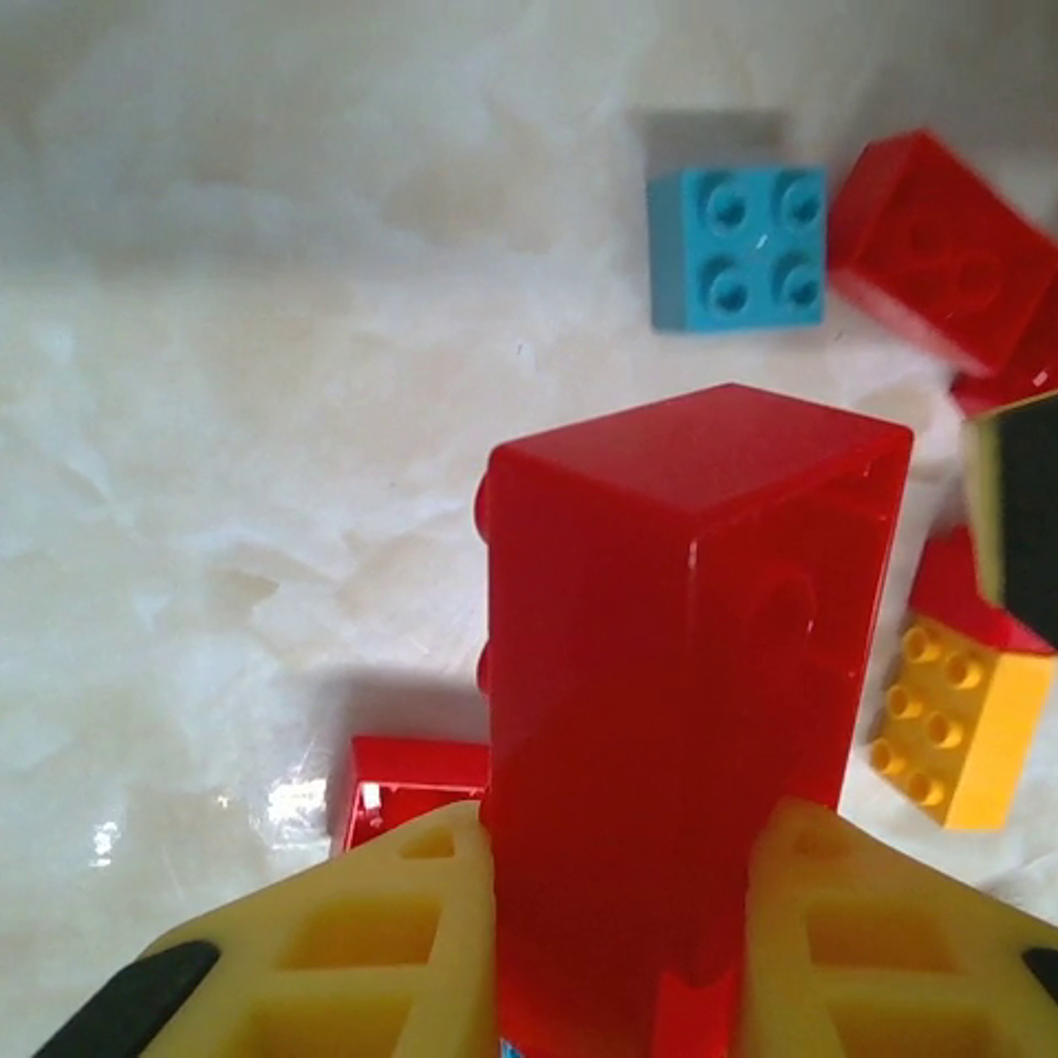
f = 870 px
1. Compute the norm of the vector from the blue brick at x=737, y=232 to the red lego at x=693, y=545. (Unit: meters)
0.125 m
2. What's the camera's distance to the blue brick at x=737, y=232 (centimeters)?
16.8 cm
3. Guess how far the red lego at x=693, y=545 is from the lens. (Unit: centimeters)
5.9 cm
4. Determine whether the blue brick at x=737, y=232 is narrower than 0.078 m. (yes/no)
yes
